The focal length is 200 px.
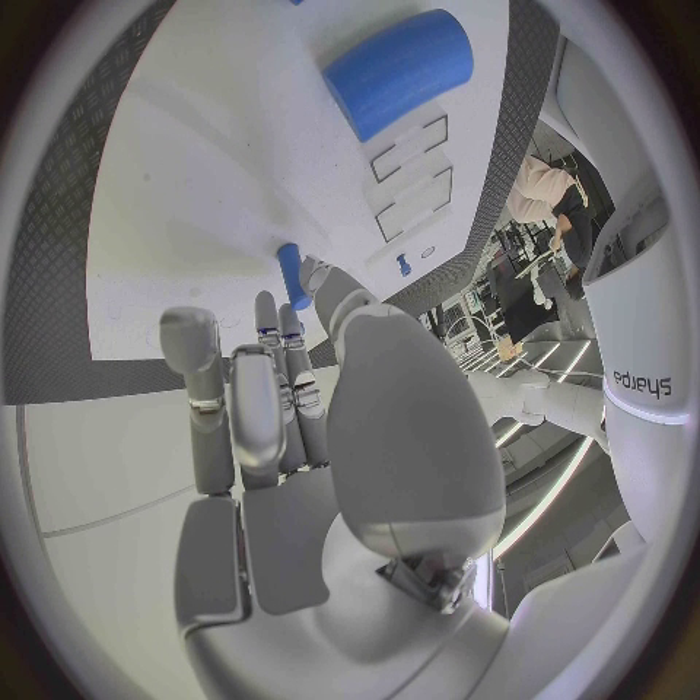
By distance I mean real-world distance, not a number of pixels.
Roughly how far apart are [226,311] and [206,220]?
3.96 inches

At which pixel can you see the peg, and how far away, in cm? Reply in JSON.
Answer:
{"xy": [292, 274], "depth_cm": 13.0}

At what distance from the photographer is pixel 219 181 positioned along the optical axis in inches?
3.20

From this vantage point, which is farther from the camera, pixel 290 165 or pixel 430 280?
pixel 430 280

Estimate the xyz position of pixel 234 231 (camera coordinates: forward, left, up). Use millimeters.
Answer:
(114, 75, 65)

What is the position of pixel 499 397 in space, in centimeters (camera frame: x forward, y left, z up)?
(35.0, -34.5, -8.5)

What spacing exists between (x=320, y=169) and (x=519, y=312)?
3551mm

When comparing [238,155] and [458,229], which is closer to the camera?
[238,155]

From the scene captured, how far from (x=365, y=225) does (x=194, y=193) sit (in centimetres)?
13.9

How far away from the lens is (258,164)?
0.085 metres

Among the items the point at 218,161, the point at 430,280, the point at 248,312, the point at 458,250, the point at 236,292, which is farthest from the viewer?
the point at 430,280

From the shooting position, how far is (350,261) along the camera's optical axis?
210 millimetres

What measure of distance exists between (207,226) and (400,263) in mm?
204

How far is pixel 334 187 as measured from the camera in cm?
12.1

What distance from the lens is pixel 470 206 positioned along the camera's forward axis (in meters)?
0.193

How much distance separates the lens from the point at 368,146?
0.100m

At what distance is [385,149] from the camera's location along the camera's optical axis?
0.321 ft

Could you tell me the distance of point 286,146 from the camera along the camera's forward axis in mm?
83
